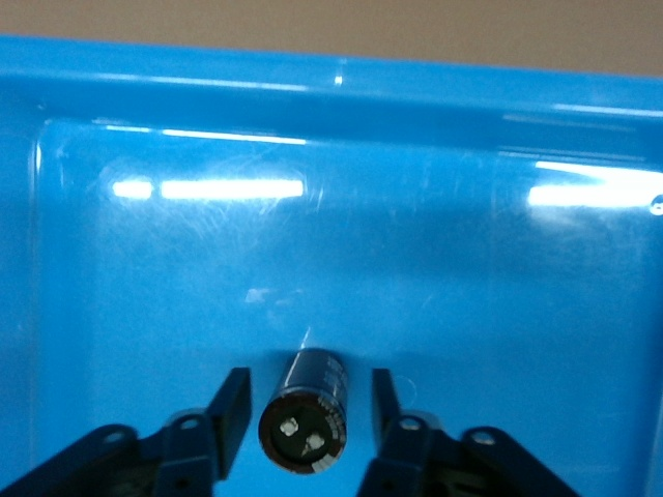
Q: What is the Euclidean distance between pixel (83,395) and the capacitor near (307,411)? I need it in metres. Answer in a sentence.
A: As the crow flies, pixel (83,395) to the capacitor near (307,411) is 0.125 metres.
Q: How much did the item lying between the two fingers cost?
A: I can't tell its price from the photo.
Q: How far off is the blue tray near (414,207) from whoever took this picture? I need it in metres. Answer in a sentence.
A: The distance between the lens and the blue tray near (414,207) is 0.170 metres.
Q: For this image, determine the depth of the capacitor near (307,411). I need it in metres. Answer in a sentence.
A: The range from the camera to the capacitor near (307,411) is 0.128 metres.
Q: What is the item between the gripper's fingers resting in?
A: A shiny blue plastic tray
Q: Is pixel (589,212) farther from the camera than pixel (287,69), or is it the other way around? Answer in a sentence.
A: Of pixel (589,212) and pixel (287,69), the one sitting further away is pixel (589,212).
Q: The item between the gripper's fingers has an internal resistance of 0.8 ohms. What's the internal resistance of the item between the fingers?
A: 0.8 ohms
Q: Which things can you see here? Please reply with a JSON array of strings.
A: ["capacitor", "blue tray", "black gripper fingers"]
